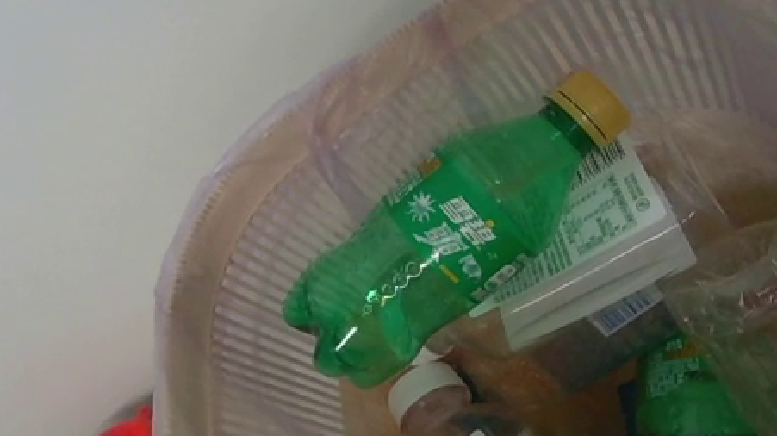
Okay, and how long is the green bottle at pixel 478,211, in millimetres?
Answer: Approximately 160 millimetres.
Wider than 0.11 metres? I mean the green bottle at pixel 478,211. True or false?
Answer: false
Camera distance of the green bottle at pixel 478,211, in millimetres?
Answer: It's roughly 257 millimetres from the lens.
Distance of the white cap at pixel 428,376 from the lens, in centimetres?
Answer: About 34.4 centimetres.
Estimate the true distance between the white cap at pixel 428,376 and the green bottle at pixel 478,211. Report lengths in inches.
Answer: 4.7 inches or so.
